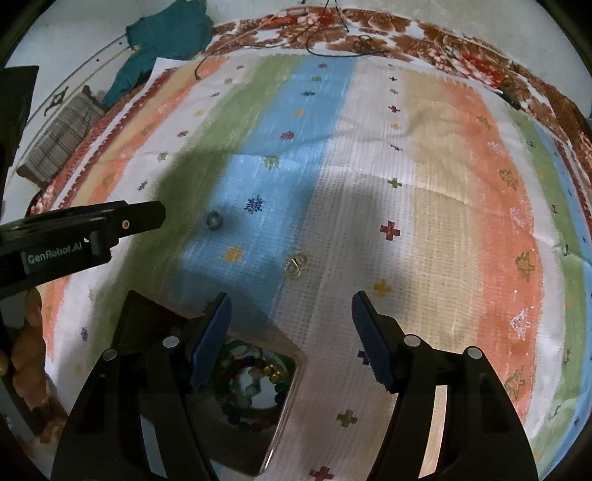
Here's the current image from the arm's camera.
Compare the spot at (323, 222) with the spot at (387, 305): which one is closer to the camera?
the spot at (387, 305)
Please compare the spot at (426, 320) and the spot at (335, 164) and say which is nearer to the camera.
the spot at (426, 320)
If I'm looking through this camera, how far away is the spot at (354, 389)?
5.8 in
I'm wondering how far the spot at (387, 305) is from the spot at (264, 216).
5.6 in
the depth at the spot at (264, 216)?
8.9 in
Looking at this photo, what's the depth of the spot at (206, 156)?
10.9 in
